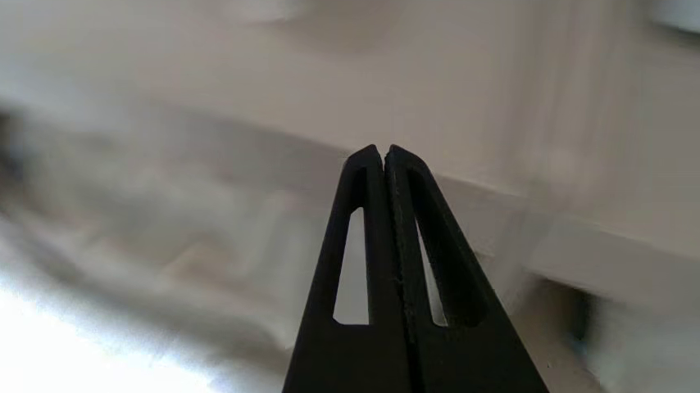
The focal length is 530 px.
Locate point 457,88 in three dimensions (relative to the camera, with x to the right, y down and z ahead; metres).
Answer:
(0.071, -0.072, 0.351)

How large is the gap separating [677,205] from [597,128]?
0.063m

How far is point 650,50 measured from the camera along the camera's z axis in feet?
1.174

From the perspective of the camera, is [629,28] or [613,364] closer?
[629,28]

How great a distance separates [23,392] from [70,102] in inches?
39.83

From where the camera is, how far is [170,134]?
40.7 centimetres

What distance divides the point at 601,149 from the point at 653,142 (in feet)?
0.106

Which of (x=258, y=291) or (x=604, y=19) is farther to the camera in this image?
(x=258, y=291)

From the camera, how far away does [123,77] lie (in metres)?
0.372

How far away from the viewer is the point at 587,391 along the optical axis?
726mm

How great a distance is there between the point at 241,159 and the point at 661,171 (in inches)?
10.93

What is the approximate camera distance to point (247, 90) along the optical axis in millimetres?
360

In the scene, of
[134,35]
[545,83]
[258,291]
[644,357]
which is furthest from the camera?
[258,291]

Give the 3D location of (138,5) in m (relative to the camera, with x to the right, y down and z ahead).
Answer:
(-0.165, -0.150, 0.411)

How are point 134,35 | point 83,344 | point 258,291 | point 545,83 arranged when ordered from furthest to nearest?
point 83,344 → point 258,291 → point 134,35 → point 545,83

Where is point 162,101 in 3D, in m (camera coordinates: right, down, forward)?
(-0.129, -0.066, 0.364)

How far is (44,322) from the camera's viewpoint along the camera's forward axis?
1214 millimetres

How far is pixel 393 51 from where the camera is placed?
0.372 metres

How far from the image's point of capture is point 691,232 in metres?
0.294

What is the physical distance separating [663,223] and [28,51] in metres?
0.442

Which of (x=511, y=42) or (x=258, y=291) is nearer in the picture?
(x=511, y=42)

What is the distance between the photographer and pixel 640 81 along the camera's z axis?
34.6 cm

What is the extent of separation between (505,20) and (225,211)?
0.476 m
